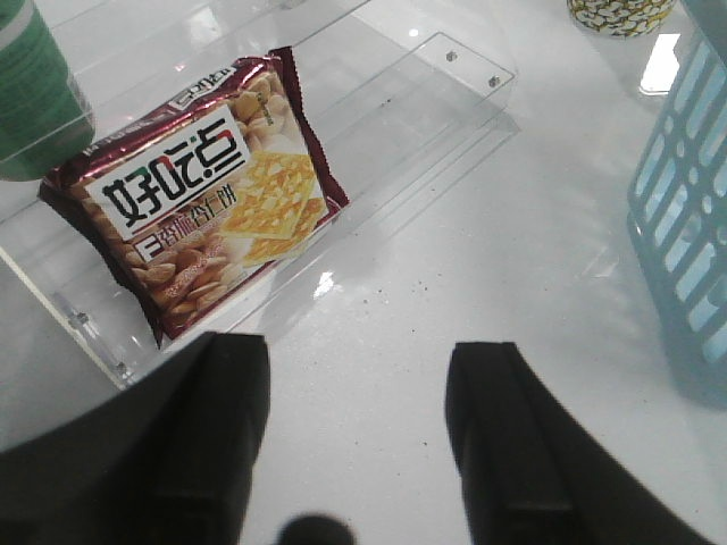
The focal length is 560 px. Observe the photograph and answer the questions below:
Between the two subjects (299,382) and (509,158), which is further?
(509,158)

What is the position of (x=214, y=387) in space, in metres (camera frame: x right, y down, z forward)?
(-0.026, 0.024, 0.097)

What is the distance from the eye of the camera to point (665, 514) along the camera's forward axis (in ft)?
0.227

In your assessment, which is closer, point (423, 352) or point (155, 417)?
point (155, 417)

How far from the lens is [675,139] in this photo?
1.021ft

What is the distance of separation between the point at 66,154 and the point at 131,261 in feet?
0.199

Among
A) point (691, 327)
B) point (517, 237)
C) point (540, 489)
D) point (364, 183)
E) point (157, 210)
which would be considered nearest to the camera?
point (540, 489)

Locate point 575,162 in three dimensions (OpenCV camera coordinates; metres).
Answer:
(0.159, -0.064, 0.423)

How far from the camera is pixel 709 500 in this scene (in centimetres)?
29.6

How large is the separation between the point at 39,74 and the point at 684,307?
357 mm

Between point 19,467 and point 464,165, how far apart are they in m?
0.385

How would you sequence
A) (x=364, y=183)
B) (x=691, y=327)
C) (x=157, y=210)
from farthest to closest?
(x=364, y=183), (x=691, y=327), (x=157, y=210)

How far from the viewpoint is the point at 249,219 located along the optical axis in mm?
325

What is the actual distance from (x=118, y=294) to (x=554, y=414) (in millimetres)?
336

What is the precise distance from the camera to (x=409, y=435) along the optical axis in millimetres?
316

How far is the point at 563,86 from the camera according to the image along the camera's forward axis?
1.535 feet

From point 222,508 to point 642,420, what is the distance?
30.7 cm

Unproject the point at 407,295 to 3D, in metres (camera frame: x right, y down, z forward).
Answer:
(0.028, 0.032, 0.364)

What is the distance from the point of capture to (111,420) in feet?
0.264

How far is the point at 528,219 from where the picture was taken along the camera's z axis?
0.395m

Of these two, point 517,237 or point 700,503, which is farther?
point 517,237

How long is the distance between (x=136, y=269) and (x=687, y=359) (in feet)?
1.036

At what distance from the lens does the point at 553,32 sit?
1.662 ft
